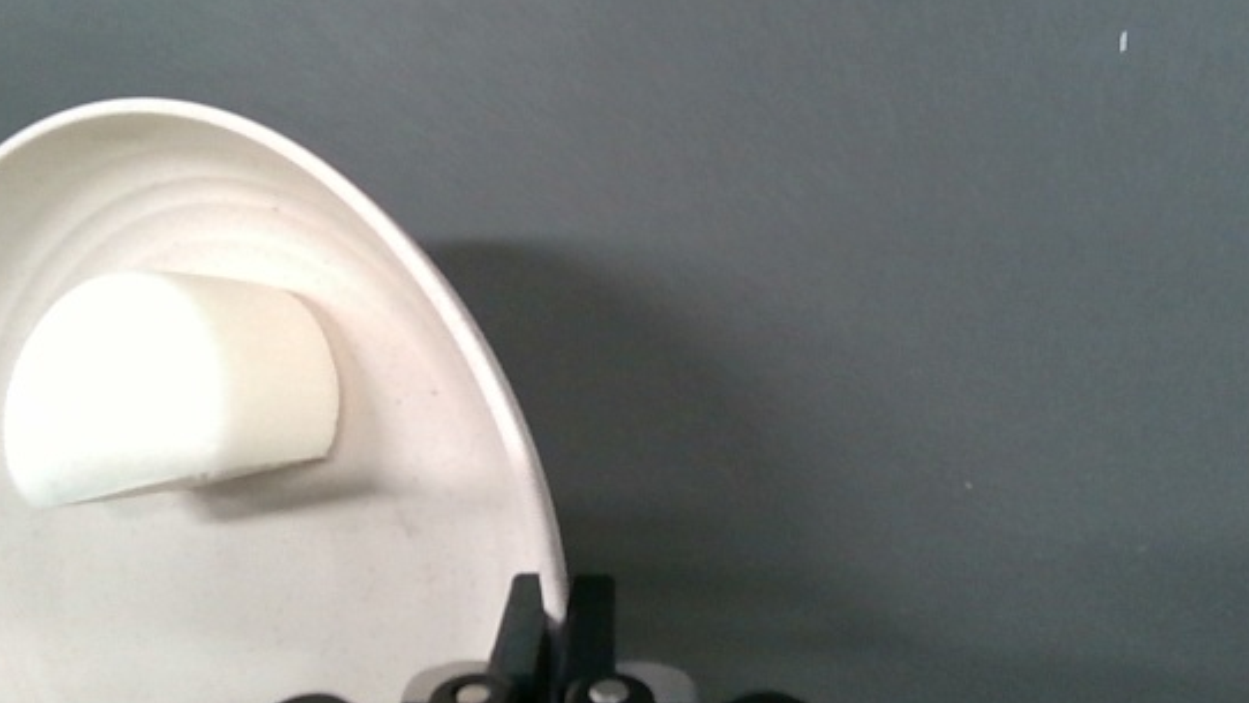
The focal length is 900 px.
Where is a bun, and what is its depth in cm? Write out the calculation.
Position in the image: (169, 388)
Endpoints: (147, 272), (182, 481)
Size in pixels = √((182 − 147)² + (481 − 272)²) = 212 px
True size ≈ 3.6 cm
Depth = focal length × true size / size in pixels = 900 × 3.6 / 212 = 15.3 cm
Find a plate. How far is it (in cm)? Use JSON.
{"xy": [1, 690], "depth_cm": 19.7}
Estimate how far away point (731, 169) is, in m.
0.23
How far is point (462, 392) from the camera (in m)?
0.16
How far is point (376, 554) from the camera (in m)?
0.18
